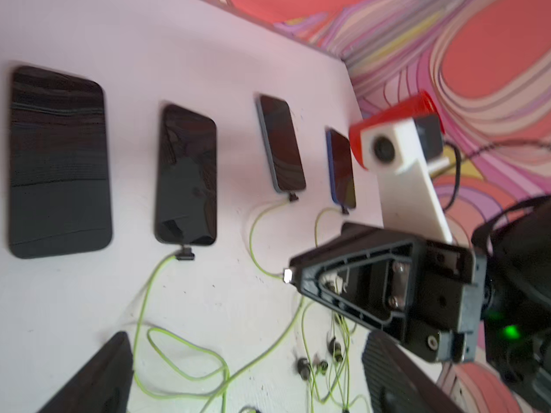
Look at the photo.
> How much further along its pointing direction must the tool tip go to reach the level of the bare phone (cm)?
16.0 centimeters forward.
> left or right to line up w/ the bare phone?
Confirmed: left.
